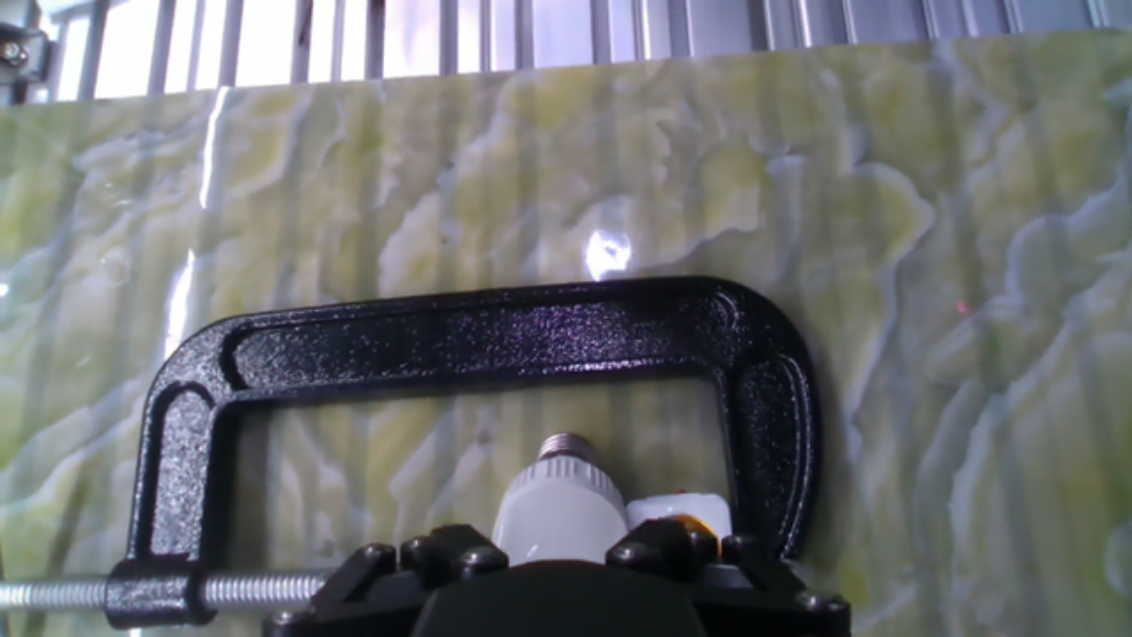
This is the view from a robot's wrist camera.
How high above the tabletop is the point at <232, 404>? 0.6 inches
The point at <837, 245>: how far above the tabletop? 0.0 inches
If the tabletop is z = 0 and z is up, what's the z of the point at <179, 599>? 1.1 inches
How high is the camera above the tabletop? 13.9 inches
